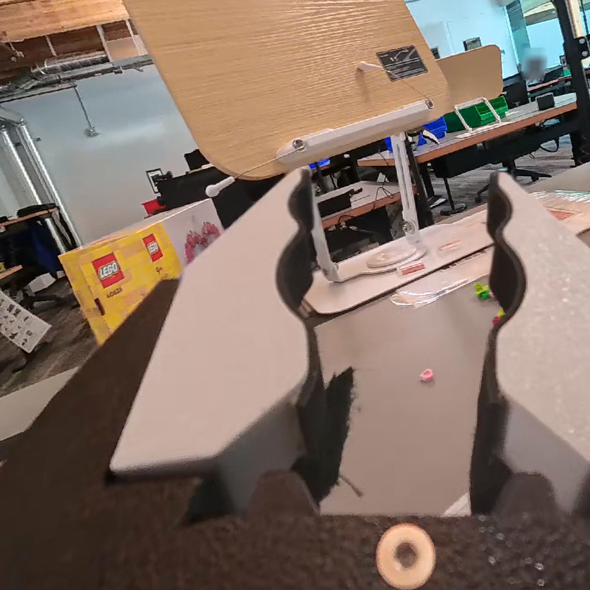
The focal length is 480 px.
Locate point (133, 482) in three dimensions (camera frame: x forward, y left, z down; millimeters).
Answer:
(70, 18, 22)

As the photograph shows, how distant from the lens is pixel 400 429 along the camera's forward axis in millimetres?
281

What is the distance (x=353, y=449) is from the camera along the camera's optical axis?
0.283 m

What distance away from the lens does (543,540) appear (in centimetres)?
5.1

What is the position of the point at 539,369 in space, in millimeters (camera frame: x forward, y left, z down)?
(70, -38, 12)

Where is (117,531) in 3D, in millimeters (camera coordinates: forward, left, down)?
(66, 18, 26)

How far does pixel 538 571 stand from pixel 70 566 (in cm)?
5.0

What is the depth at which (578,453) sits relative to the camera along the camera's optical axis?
0.060m

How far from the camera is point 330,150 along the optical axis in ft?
1.586

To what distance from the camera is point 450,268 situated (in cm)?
47.6

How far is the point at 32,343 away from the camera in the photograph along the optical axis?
4.168m

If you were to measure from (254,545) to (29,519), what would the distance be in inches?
1.12

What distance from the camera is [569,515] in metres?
0.065

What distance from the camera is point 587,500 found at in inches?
2.42
